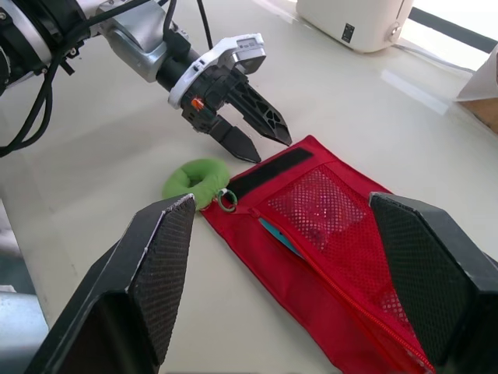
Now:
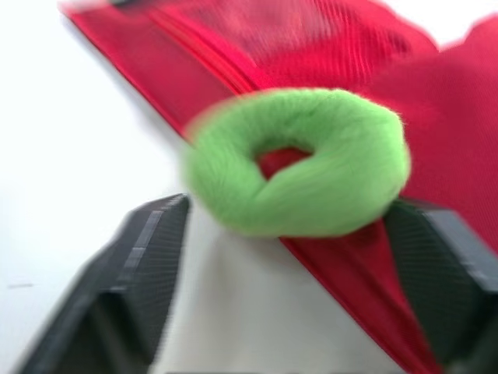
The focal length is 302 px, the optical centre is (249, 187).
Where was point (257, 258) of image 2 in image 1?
[244, 278]
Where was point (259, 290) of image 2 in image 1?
[245, 291]
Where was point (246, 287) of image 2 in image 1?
[239, 290]
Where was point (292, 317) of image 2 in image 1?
[259, 302]
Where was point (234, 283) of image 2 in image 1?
[234, 288]
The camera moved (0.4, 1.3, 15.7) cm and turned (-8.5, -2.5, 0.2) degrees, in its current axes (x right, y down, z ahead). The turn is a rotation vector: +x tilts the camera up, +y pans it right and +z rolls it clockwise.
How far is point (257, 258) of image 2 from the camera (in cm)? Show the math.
In image 1: (244, 278)
Lens distortion: small
Corrected for the turn = (244, 278) rotated by (8.5, 2.5, -0.2) degrees = (257, 231)
Shift in y = 231 - 258 = -27 px
Pixels from centre = 231 - 187 = 44 px
Depth = (focal length * move down - pixels from centre * move ahead) / shift = (302 * 1.3 - 44 * 15.7) / (-27) = (392.6 - 690.8) / (-27) = -298.2 / (-27) = 11.0 cm
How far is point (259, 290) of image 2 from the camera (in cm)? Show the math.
In image 1: (245, 291)
Lens distortion: small
Corrected for the turn = (245, 291) rotated by (8.5, 2.5, -0.2) degrees = (258, 243)
Shift in y = 243 - 290 = -47 px
Pixels from centre = 243 - 187 = 56 px
Depth = (focal length * move down - pixels from centre * move ahead) / shift = (302 * 1.3 - 56 * 15.7) / (-47) = (392.6 - 879.2) / (-47) = -486.6 / (-47) = 10.4 cm
